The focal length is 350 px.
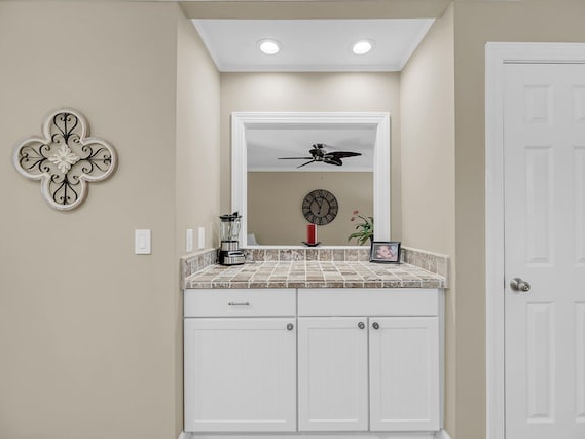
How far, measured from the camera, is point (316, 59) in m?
2.43

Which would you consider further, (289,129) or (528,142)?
(289,129)

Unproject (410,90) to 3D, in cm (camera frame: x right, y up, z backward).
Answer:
(79, 86, -232)

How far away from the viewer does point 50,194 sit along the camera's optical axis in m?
1.73

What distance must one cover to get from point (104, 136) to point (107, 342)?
1012 millimetres

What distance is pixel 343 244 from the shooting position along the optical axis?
270 centimetres

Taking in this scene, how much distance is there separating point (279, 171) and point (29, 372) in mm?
2232

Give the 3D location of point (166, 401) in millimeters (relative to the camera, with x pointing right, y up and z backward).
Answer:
(-618, -892, -1734)

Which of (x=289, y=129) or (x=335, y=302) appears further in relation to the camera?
(x=289, y=129)

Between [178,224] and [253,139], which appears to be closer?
[178,224]

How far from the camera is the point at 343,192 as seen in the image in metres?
3.14

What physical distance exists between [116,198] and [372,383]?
159 cm

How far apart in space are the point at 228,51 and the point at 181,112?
809 millimetres

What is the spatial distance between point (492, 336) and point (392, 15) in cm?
172

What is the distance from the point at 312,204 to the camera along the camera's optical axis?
3.71m

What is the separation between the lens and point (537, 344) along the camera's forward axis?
5.55ft

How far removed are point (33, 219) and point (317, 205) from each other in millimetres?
2466

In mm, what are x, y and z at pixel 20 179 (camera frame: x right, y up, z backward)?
(-1330, 196, -1751)

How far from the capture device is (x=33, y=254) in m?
1.75

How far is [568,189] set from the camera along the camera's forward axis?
66.4 inches

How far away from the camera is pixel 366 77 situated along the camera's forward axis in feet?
8.29
